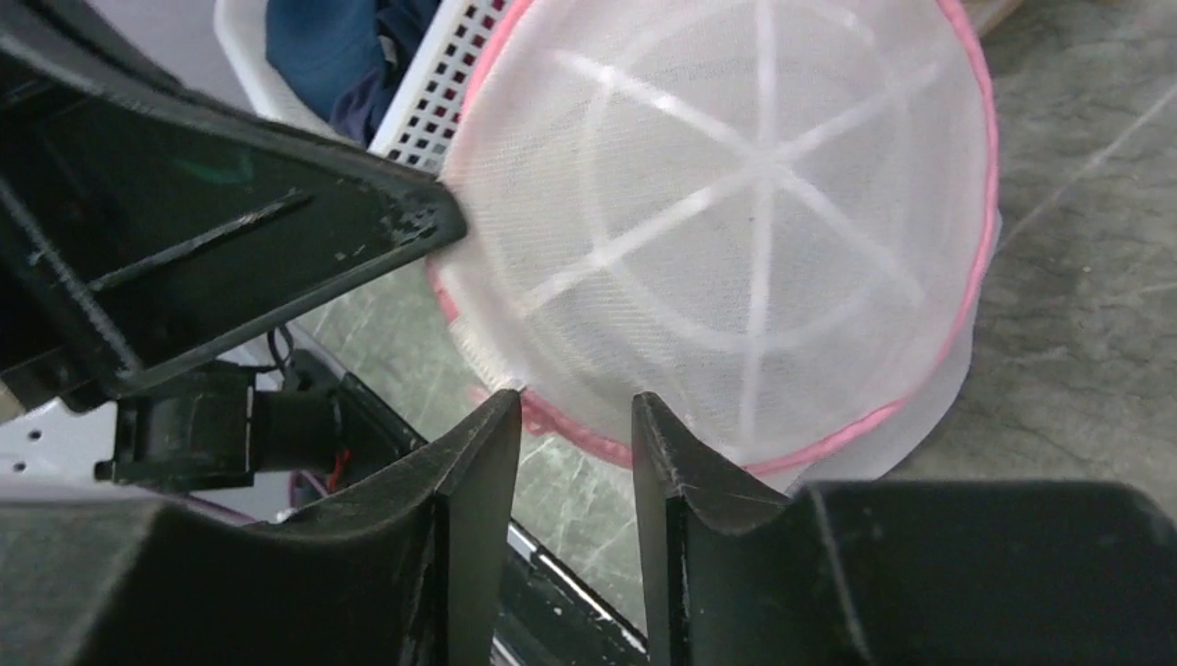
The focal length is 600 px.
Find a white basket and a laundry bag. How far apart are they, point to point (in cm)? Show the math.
White basket: pixel (418, 124), depth ≈ 31.6 cm
Laundry bag: pixel (721, 167), depth ≈ 13.6 cm
Difference in the image plane ≈ 14.2 cm
Depth difference = 31.6 - 13.6 = 18.0 cm
Total distance = √(difference in the image plane² + depth difference²) = √(14.2² + 18.0²) = 22.9 cm
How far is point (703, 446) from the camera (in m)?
0.103
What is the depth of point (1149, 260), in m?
0.193
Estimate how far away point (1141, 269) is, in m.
0.194
